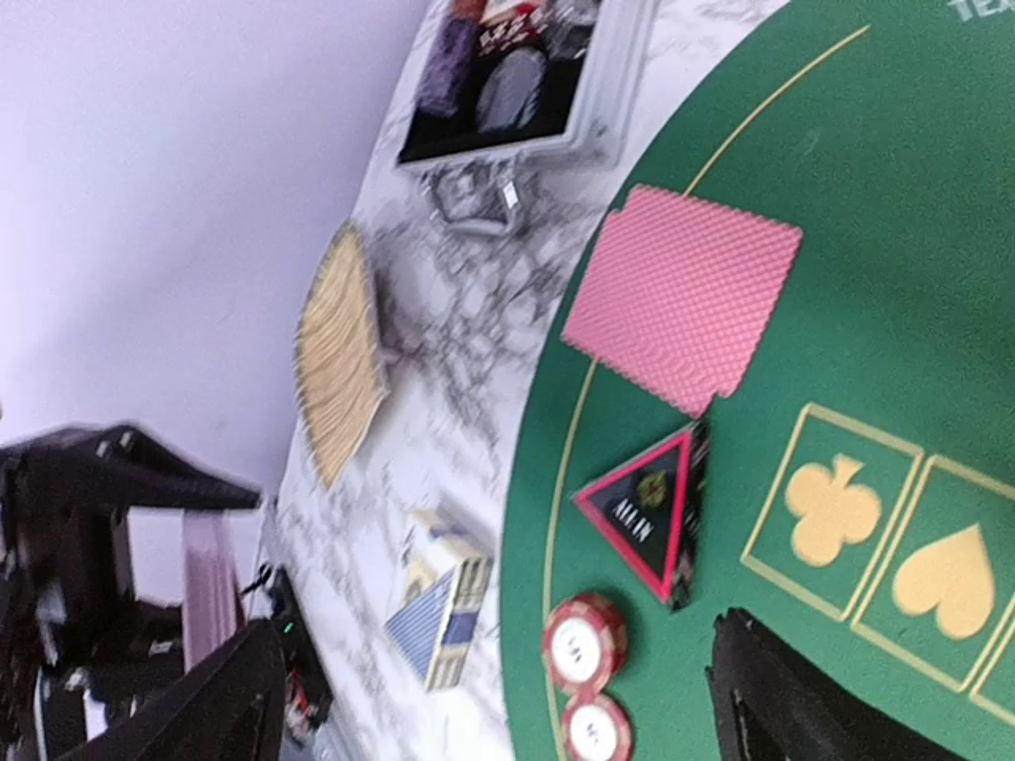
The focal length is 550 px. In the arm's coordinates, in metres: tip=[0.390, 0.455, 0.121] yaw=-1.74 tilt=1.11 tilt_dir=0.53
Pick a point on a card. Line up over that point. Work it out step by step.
Card: at (847, 474)
Where the gripper would land: (758, 588)
Error right in the picture ≈ 0.035 m
Error up in the picture ≈ 0.033 m
Picture right, in the arm's axes = (cos(yaw), sin(yaw)) = (cos(-1.74), sin(-1.74)) = (-0.168, -0.986)
Picture up, in the arm's axes = (-sin(yaw), cos(yaw)) = (0.986, -0.168)
Move = error right · picture right + error up · picture up = 0.035 · (-0.168, -0.986) + 0.033 · (0.986, -0.168) = (0.027, -0.040) m
Goal = tip + move = (0.390, 0.455) + (0.027, -0.040) = (0.417, 0.415) m
Distance to move = √(0.027² + (-0.040)²) = 0.048 m
Already lined up (within 0.02 m)? 0.048 ≥ 0.02, so no
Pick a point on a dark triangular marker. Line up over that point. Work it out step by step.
Dark triangular marker: at (643, 506)
Where the gripper would land: (758, 588)
Error right in the picture ≈ -0.040 m
Error up in the picture ≈ 0.032 m
Picture right, in the arm's axes = (cos(yaw), sin(yaw)) = (cos(-1.74), sin(-1.74)) = (-0.168, -0.986)
Picture up, in the arm's axes = (-sin(yaw), cos(yaw)) = (0.986, -0.168)
Move = error right · picture right + error up · picture up = -0.040 · (-0.168, -0.986) + 0.032 · (0.986, -0.168) = (0.038, 0.034) m
Goal = tip + move = (0.390, 0.455) + (0.038, 0.034) = (0.428, 0.489) m
Distance to move = √(0.038² + 0.034²) = 0.051 m
Already lined up (within 0.02 m)? 0.051 ≥ 0.02, so no
